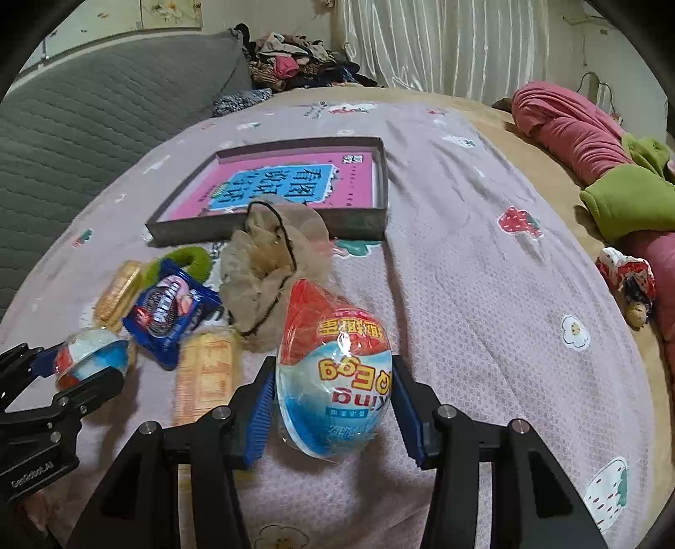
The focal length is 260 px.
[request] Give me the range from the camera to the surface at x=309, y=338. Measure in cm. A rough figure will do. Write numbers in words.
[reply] ten centimetres
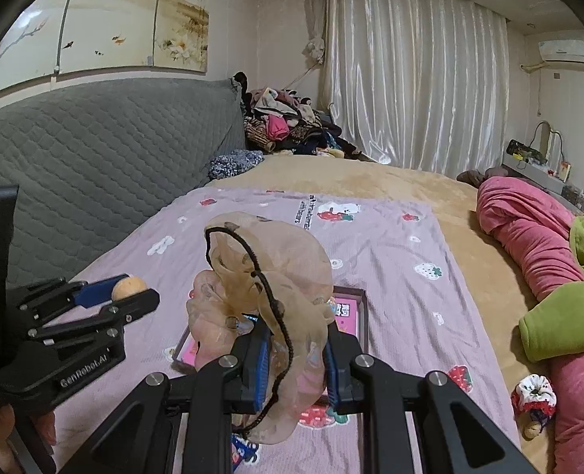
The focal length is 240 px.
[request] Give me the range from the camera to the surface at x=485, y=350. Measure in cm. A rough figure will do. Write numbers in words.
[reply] thirty-two centimetres
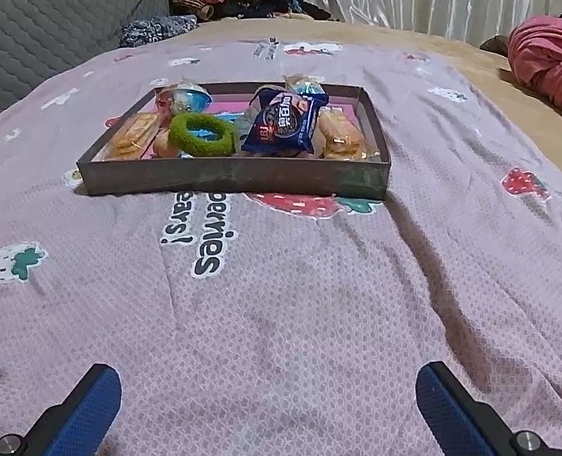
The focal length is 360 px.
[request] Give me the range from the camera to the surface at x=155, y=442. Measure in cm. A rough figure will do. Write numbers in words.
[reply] thirteen centimetres
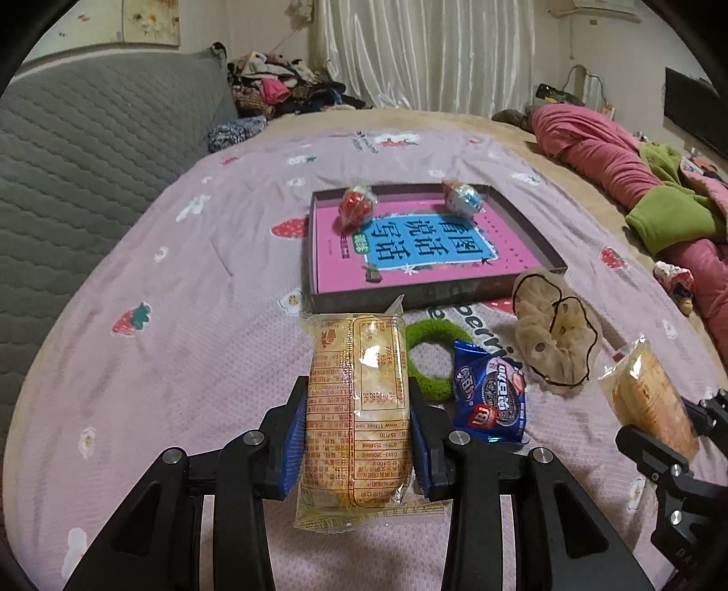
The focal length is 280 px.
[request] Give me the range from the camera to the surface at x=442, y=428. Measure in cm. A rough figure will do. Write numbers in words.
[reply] eight centimetres
